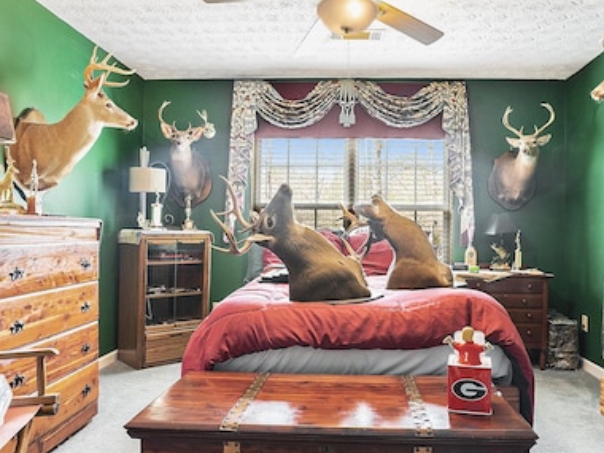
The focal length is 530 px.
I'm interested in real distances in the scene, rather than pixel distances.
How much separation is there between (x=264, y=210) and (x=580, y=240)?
10.7 ft

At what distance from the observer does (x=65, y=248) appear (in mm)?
2968

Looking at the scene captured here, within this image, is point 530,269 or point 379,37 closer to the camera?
point 379,37

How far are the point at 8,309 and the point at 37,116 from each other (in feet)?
5.08

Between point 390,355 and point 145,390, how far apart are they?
216 centimetres

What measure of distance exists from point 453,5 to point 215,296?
3.41m

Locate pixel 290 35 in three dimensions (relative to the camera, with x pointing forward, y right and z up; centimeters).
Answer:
(412, -8, 146)

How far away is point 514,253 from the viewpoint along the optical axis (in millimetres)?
4836

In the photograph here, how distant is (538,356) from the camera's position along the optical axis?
4.38 m

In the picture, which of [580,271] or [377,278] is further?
[580,271]

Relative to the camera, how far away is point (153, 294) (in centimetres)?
463

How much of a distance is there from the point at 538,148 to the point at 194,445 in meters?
4.30

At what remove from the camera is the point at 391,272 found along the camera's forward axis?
3.09 m

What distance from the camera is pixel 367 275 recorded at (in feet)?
13.2

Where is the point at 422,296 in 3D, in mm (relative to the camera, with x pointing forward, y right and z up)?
(2639, 615, -357)

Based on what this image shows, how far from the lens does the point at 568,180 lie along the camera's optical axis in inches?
192

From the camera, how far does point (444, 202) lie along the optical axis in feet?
17.0

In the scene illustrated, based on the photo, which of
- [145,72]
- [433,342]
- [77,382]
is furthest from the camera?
[145,72]

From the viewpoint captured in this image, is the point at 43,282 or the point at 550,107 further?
the point at 550,107

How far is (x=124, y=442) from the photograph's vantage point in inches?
114

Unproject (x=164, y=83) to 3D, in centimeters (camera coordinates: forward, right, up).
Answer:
(544, -134, 141)

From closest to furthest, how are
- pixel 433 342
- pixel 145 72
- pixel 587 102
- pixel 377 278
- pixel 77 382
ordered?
pixel 433 342
pixel 77 382
pixel 377 278
pixel 587 102
pixel 145 72

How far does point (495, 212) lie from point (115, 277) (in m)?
3.59
